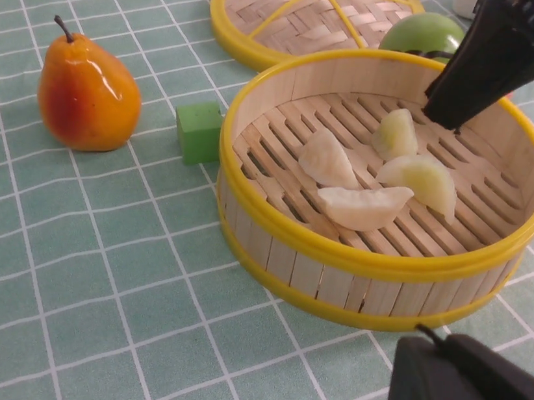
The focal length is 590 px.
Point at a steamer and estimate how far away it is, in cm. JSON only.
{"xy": [372, 261], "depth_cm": 32.5}
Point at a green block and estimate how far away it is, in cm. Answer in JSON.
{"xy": [199, 131], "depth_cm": 45.5}
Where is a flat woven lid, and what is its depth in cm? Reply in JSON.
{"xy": [308, 21], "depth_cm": 58.1}
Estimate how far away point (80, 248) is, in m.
0.42
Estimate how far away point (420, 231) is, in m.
0.39
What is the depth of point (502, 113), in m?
0.43
